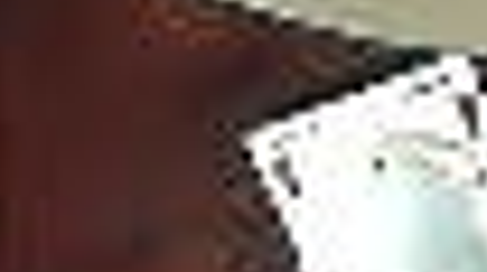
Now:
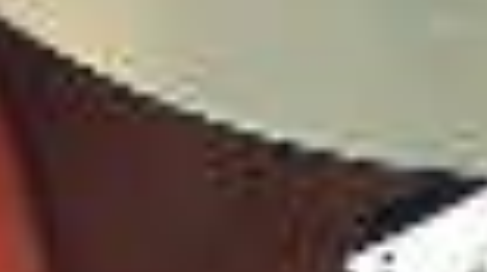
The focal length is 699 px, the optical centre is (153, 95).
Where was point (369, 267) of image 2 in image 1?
[270, 145]
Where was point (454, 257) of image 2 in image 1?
[360, 145]
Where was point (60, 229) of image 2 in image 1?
out of view
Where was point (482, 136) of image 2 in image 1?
out of view
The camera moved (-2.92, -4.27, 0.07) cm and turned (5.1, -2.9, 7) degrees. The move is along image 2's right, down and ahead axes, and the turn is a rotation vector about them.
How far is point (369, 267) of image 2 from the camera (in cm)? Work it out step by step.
Match in image 1: (270, 145)
Lens distortion: too large to triangulate
Estimated depth ~ 38.2 cm
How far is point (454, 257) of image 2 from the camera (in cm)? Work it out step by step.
Match in image 1: (360, 145)
Lens distortion: too large to triangulate
Estimated depth ~ 36.6 cm
